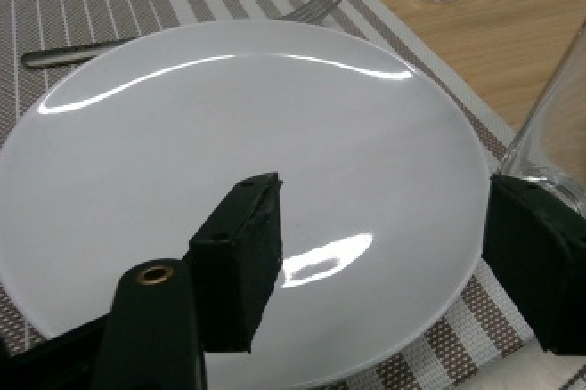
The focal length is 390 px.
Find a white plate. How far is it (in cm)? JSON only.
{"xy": [218, 104], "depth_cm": 20.1}
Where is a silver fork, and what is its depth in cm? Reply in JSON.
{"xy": [316, 9], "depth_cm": 27.5}
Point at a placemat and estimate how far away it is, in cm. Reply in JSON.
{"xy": [40, 6], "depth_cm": 24.2}
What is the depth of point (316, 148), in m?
0.191
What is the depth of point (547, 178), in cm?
14.7
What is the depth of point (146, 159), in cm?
17.3
